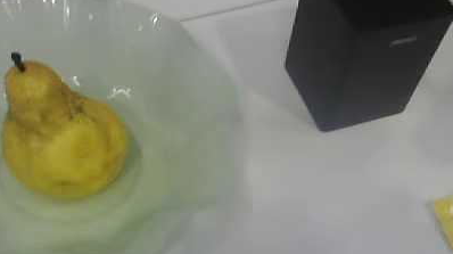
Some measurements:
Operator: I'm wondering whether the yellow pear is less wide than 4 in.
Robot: yes
